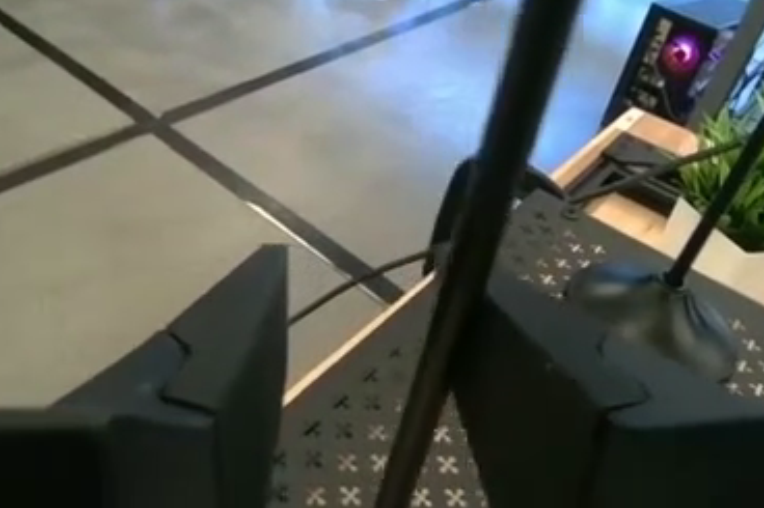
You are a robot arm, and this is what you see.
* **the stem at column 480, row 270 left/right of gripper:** right
